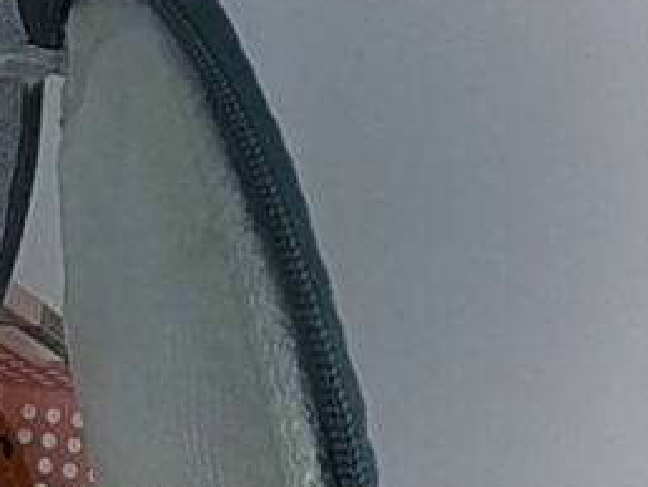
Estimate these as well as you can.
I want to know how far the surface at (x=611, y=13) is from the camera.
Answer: 74.9 centimeters
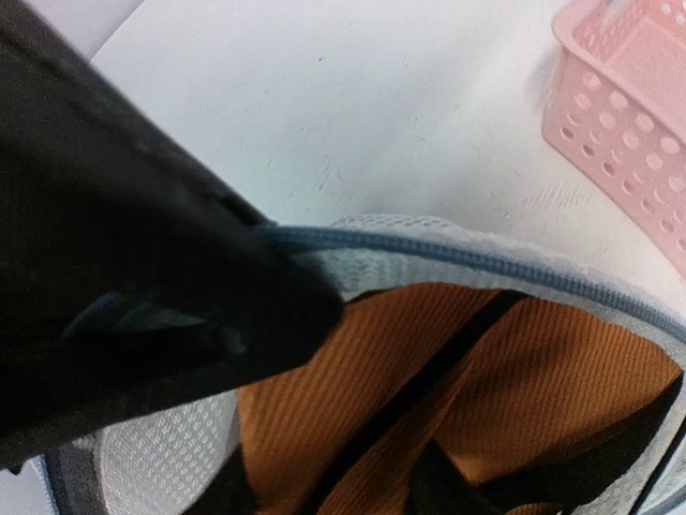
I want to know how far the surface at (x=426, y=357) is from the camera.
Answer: 7.1 centimeters
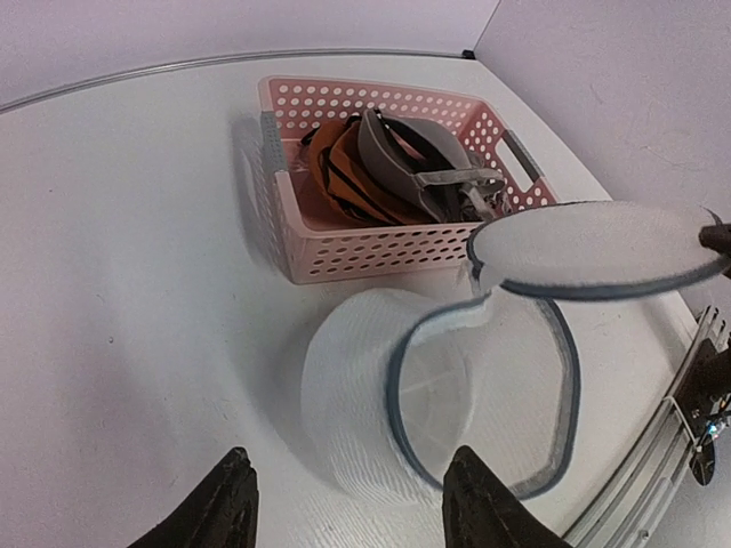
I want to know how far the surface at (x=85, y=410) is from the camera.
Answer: 22.5 centimeters
